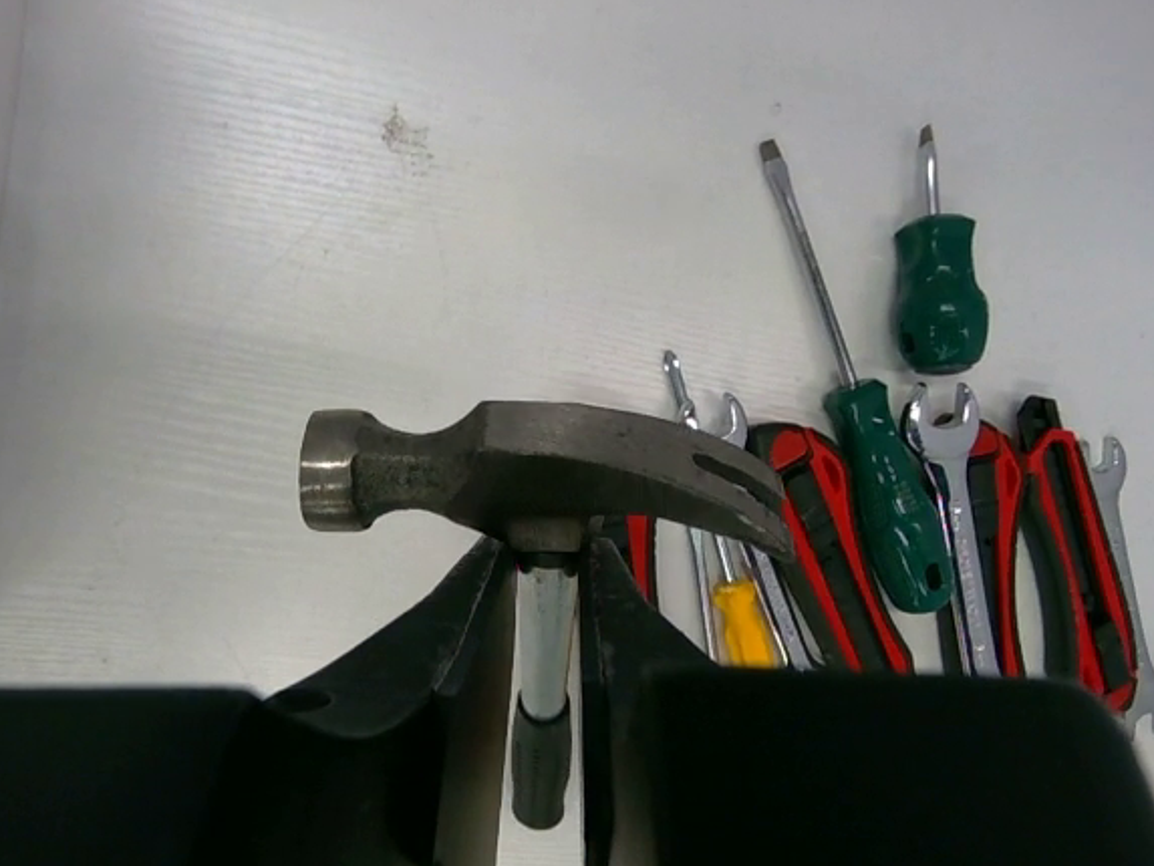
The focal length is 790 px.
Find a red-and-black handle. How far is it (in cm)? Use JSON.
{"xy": [1088, 633], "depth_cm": 34.6}
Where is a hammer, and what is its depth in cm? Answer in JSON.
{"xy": [524, 472], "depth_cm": 12.2}
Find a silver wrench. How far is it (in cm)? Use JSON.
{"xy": [945, 446], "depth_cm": 31.0}
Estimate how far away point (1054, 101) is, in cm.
32.3
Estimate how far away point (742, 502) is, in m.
0.134
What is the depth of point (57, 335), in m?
0.256
